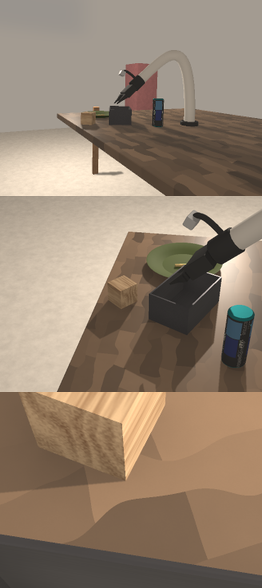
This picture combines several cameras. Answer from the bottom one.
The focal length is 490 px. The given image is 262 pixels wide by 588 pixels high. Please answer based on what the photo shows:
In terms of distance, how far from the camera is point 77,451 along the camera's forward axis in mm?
265

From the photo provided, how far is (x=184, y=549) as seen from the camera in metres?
0.252

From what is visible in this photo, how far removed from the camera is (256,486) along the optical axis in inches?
10.51

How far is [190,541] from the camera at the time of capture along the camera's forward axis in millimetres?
254

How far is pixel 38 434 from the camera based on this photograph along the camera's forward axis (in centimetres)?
26.8

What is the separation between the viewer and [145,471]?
27.3 cm

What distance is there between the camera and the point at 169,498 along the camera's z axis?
0.870 feet

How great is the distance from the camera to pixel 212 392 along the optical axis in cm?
29.6

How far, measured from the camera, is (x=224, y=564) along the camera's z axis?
0.248 m
